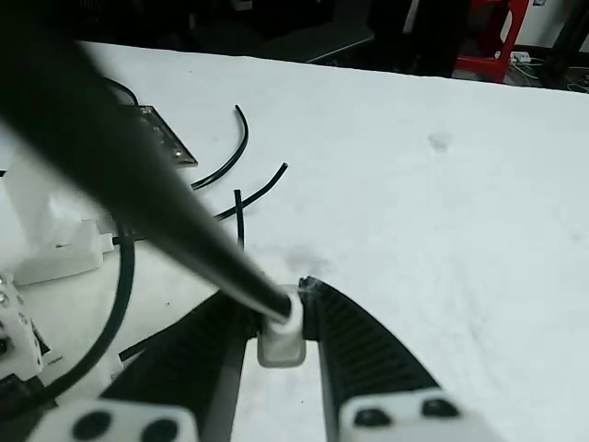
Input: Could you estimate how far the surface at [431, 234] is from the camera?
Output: 29.2cm
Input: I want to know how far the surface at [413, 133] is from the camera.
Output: 37.1cm
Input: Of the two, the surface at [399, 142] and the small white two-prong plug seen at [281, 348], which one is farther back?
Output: the surface at [399, 142]
